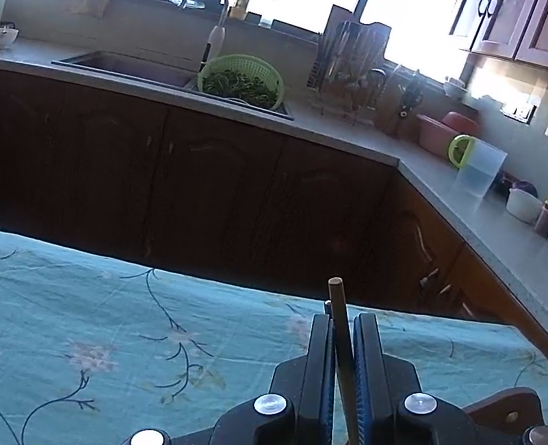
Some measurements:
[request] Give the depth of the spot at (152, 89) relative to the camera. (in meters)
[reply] 1.080 m
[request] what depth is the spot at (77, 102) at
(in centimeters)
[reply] 106.4 cm
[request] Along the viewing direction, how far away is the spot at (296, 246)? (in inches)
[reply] 52.2 in
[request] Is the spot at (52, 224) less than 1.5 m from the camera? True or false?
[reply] true
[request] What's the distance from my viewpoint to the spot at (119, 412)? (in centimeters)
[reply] 26.2 cm
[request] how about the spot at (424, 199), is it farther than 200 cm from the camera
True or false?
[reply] false
